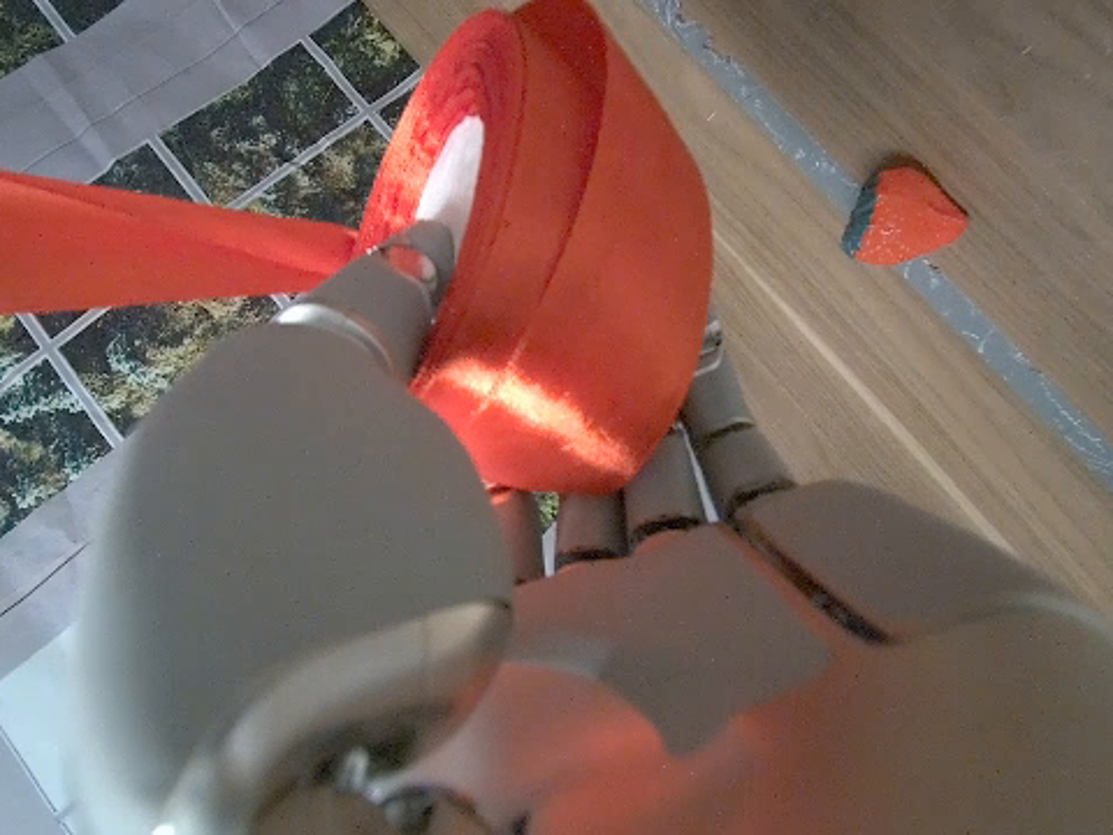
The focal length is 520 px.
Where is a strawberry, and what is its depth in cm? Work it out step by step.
Location: (900, 214)
Edges: (864, 186), (926, 255)
Size in the image = √((926 - 864)² + (255 - 186)²) = 93 px
True size ≈ 4.4 cm
Depth = focal length × true size / size in the image = 520 × 4.4 / 93 = 24.6 cm
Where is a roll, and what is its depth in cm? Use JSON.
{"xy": [559, 233], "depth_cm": 9.7}
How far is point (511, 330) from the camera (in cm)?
9.7
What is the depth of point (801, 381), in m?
0.43
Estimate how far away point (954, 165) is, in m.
0.25
